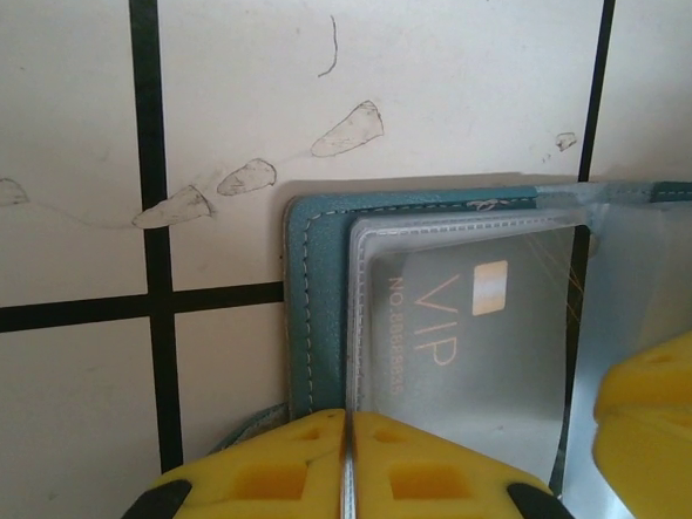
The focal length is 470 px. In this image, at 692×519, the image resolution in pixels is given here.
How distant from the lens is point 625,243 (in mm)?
109

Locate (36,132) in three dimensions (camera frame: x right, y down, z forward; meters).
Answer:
(-0.044, -0.018, 0.065)

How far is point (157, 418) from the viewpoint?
0.269ft

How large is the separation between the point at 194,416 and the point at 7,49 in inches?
2.53

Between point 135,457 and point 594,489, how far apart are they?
0.383 feet

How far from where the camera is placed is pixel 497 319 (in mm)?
100

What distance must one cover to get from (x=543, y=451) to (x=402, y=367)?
54 millimetres

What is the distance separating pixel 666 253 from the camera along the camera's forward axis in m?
0.108

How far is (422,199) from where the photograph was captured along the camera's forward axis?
93 mm

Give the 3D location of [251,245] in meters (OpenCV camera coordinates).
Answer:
(-0.017, -0.002, 0.083)

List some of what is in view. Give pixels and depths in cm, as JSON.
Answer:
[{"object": "dark card", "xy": [473, 330], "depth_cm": 9.8}]

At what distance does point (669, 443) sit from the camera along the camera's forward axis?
0.085 meters

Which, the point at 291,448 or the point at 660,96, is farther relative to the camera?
the point at 660,96

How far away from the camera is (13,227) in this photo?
0.066 meters

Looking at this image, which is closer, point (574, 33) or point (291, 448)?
point (291, 448)

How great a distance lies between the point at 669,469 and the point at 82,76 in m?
0.119

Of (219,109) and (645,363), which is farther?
(645,363)

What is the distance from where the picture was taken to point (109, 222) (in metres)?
0.072
